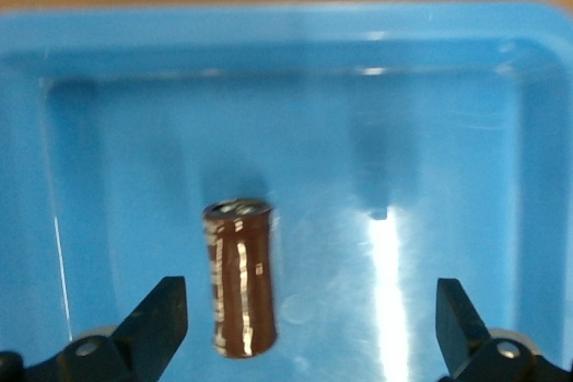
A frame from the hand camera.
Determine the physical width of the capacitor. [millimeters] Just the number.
25

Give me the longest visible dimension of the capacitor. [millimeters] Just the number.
65

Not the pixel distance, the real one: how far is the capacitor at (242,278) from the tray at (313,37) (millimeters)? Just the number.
99

